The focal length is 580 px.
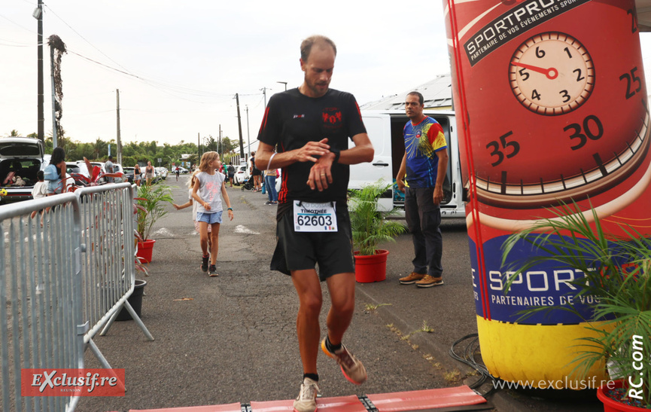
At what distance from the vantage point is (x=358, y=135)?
11.2ft

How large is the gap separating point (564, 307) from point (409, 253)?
20.8 feet

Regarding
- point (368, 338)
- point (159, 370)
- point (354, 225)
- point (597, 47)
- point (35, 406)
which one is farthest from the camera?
point (354, 225)

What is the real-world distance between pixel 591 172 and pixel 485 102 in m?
0.70

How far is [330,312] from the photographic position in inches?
136

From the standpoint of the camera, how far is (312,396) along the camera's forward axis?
3.31 meters

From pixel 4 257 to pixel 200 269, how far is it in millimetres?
6397

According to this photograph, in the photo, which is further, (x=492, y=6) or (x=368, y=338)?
(x=368, y=338)

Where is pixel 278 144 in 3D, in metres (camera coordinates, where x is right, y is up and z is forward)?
(-0.28, 0.38, 3.52)

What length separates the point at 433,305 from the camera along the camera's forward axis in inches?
224

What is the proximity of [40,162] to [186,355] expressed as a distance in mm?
18405

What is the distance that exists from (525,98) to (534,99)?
0.16ft

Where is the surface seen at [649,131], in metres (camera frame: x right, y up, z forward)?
(1.83, 0.42, 3.25)

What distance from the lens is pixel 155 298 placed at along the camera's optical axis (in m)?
6.61

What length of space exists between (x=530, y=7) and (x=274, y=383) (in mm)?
2797

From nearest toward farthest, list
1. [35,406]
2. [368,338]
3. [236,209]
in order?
[35,406] → [368,338] → [236,209]

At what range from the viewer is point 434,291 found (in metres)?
6.37

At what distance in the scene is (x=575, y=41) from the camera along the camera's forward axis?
312 cm

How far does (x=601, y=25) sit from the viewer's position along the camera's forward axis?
3119mm

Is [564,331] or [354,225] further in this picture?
[354,225]

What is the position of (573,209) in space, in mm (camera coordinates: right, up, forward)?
(1362, -17, 3178)

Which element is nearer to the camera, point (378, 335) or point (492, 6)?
point (492, 6)

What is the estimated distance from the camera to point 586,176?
10.4 ft
